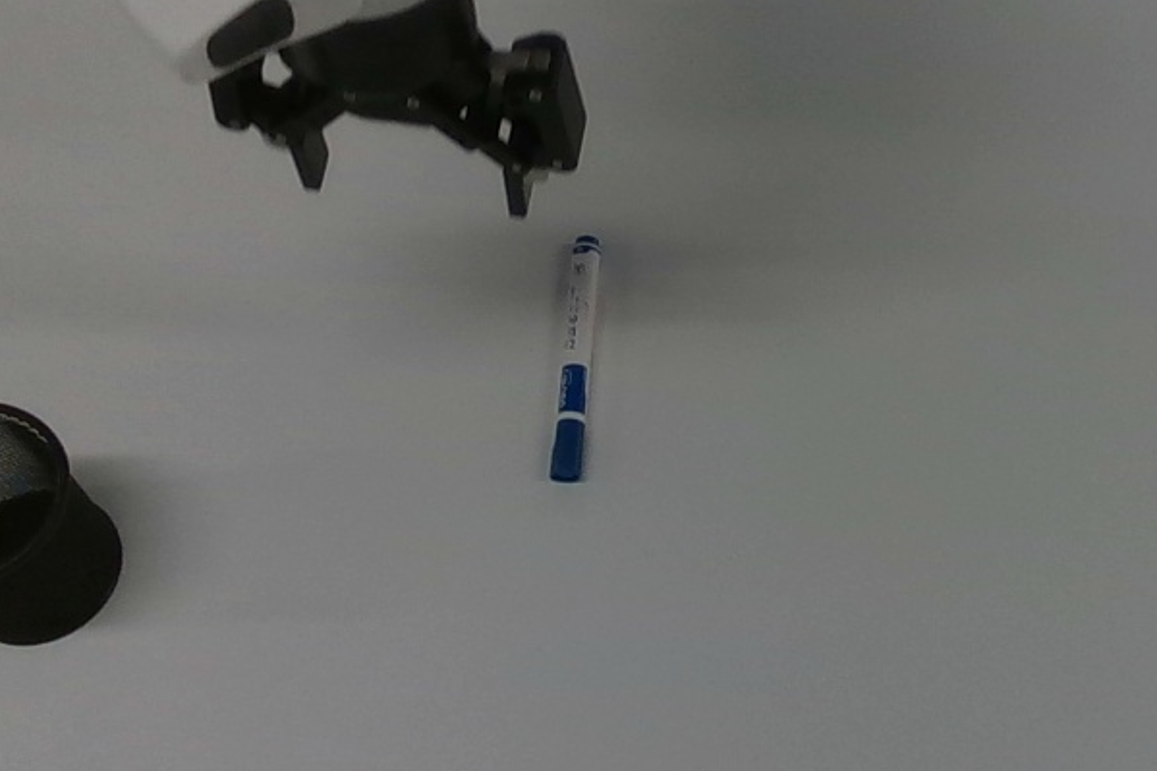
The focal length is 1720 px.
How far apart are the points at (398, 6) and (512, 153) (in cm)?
11.0
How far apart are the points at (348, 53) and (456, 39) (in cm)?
4.3
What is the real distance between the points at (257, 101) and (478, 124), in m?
0.096
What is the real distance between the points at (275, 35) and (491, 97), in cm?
13.9
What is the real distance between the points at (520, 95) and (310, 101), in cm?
8.8
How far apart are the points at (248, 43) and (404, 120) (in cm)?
13.1
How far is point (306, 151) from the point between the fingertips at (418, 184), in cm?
5.2
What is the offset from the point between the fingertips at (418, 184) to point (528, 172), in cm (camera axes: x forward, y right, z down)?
-3.2, 5.3, 0.0
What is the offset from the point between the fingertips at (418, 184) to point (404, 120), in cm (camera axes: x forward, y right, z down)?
-6.3, 0.6, -1.7
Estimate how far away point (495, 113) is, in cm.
71.2
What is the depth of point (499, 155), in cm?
72.0
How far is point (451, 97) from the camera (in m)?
0.688
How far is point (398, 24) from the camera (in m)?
0.616
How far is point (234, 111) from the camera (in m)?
0.715
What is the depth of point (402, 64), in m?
0.636
